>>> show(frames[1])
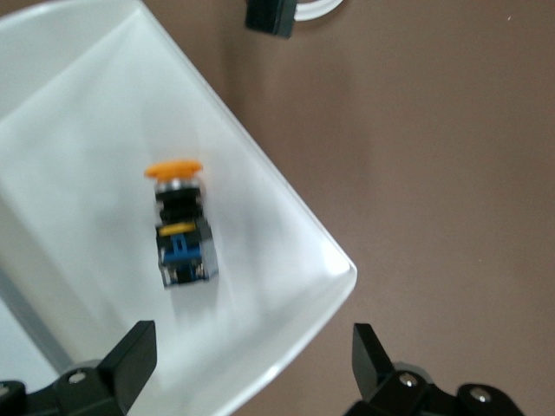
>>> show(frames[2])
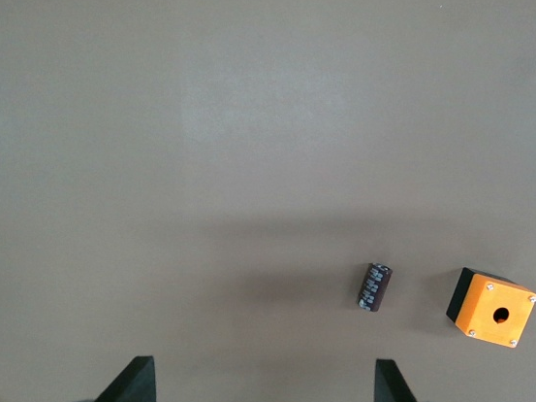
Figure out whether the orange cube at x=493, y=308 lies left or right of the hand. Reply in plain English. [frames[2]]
Right, that's it.
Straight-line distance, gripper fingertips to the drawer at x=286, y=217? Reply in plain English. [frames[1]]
It measures 9.7 centimeters.
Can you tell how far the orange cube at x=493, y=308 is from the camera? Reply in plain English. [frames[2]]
Roughly 47.4 centimeters from the viewpoint.
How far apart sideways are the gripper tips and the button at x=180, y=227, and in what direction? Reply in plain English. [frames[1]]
Approximately 5.0 centimeters left.
